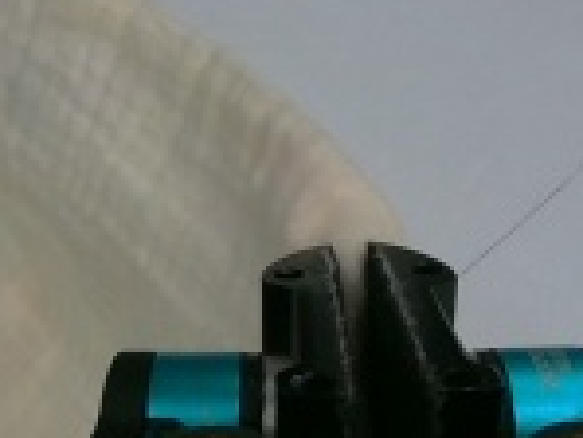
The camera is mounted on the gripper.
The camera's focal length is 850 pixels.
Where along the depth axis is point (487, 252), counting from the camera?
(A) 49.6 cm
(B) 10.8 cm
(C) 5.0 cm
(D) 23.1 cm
(D)
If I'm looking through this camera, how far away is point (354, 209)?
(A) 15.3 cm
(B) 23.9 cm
(A)
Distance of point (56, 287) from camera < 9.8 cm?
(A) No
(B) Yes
(A)
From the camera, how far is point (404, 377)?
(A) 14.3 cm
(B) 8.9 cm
(B)
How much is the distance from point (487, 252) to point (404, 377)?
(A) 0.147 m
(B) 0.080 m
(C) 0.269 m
(A)
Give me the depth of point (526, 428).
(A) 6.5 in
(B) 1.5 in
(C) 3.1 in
(C)
